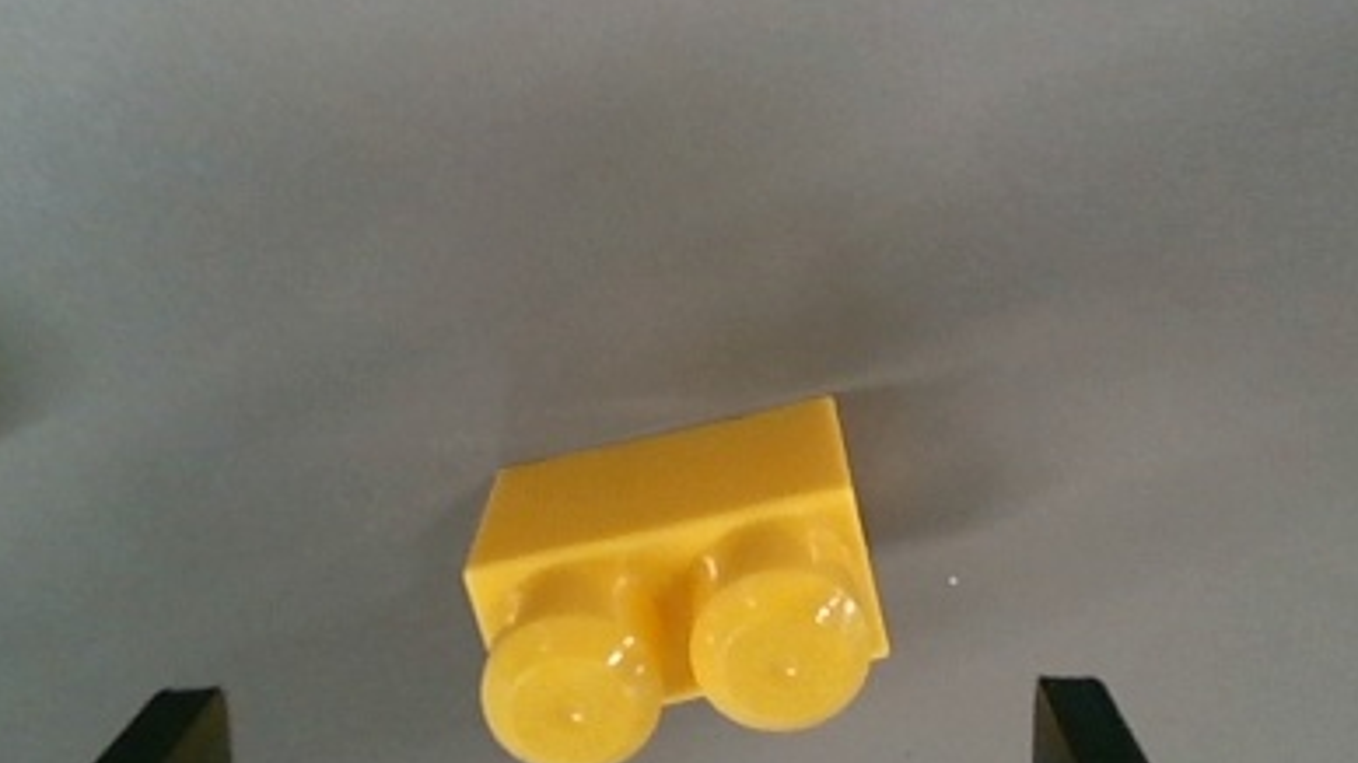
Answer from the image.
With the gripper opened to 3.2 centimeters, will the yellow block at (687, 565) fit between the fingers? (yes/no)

No

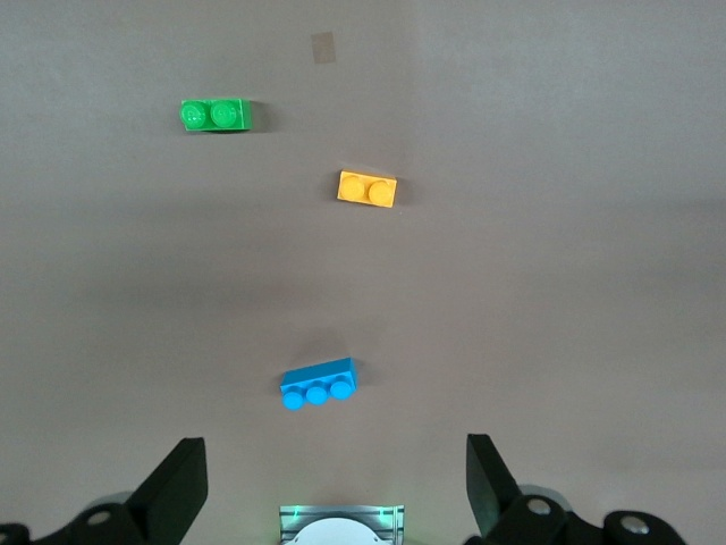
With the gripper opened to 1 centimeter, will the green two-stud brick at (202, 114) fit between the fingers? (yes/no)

No

